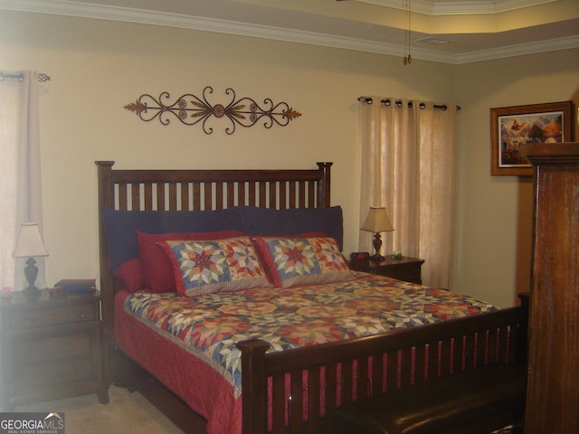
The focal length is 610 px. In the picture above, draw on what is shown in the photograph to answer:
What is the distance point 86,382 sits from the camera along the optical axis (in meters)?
3.65

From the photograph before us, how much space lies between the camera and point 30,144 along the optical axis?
3.74m

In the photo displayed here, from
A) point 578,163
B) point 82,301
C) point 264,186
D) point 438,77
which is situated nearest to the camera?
point 578,163

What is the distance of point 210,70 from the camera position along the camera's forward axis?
4.39 meters

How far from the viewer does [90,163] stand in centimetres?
398

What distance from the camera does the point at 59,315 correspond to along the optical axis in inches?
140

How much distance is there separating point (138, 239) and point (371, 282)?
1541 mm

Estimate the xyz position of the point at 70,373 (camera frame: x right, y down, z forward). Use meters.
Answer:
(-1.31, 0.94, 3.62)

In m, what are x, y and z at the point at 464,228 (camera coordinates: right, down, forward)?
(1.67, 0.11, 5.79)

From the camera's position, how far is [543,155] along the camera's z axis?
66cm

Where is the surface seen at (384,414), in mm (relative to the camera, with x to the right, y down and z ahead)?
(367, 767, 2354)

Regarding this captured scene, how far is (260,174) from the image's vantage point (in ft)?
15.0

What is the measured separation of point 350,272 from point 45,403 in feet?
6.94

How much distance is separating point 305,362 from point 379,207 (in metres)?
2.78

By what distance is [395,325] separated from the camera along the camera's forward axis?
3.00 m

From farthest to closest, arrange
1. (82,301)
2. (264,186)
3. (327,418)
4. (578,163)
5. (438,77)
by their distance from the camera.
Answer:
(438,77)
(264,186)
(82,301)
(327,418)
(578,163)

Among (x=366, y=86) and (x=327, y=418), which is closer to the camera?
(x=327, y=418)

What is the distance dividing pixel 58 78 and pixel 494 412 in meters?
3.17

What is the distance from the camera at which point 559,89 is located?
195 inches

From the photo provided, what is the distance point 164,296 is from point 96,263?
71 cm

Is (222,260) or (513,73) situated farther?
(513,73)

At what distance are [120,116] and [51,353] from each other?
159 centimetres
